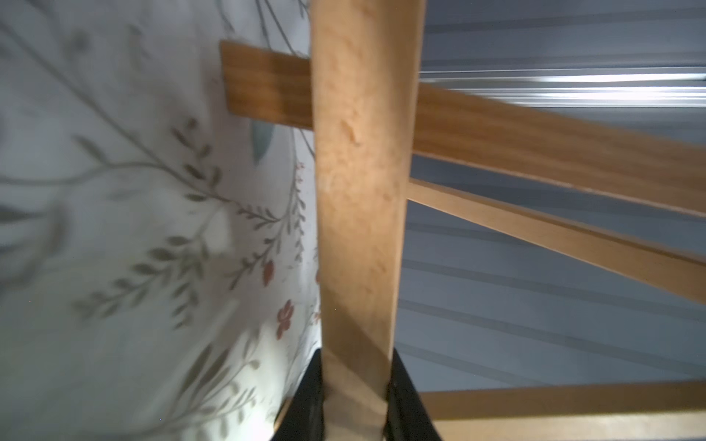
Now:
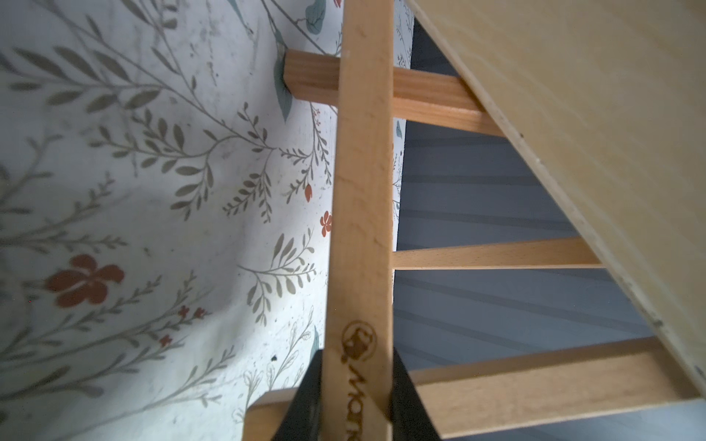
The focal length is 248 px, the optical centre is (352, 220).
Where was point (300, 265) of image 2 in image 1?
[231, 395]
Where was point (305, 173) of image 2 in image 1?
[268, 244]
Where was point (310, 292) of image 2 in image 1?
[238, 439]
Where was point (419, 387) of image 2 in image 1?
moved
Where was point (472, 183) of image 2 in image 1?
[445, 274]
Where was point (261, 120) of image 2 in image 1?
[215, 154]
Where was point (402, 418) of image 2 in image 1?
on the gripper
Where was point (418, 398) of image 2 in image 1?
on the gripper
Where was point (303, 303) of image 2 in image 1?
out of view
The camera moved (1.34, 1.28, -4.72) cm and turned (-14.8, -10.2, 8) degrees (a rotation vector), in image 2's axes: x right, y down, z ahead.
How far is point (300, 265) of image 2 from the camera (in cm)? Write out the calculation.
In image 1: (231, 395)
Lens distortion: small, but non-square pixels can throw off triangulation
Depth ≈ 16.0 cm
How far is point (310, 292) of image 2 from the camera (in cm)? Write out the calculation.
In image 1: (238, 439)
Lens distortion: small, but non-square pixels can throw off triangulation
Depth ≈ 17.3 cm
